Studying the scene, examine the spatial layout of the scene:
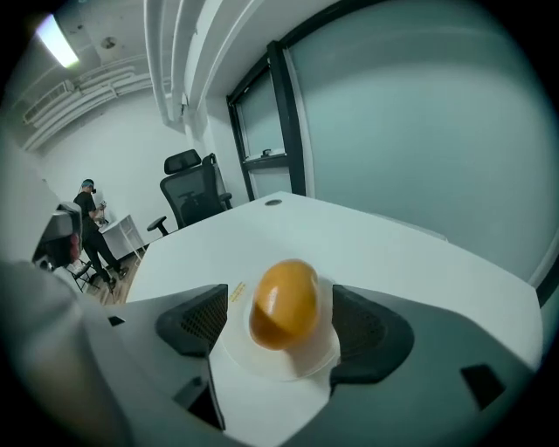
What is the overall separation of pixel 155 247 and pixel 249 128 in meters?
1.465

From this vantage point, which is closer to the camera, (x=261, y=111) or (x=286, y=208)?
(x=286, y=208)

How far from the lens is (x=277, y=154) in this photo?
106.9cm

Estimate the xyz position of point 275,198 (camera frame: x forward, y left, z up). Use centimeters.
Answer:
(56.7, 1.1, 10.2)

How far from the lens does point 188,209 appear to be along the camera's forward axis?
108.0 cm

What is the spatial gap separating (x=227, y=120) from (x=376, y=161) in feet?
5.335

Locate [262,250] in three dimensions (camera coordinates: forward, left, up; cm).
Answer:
(28.3, 3.4, -6.1)

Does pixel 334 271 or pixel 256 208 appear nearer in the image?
pixel 334 271

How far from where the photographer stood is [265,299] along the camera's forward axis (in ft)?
0.355

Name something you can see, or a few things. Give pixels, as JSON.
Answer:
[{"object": "person", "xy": [87, 230]}, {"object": "small clear plate", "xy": [297, 358]}]

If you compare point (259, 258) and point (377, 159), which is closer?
point (259, 258)

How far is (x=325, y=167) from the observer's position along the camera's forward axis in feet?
2.689

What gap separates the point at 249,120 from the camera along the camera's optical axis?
3.981 feet

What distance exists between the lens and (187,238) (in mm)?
390

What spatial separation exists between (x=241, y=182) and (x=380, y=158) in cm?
154.9

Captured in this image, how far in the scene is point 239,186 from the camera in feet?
5.568

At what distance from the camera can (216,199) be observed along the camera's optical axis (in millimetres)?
1183

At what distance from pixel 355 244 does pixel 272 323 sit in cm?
22.5
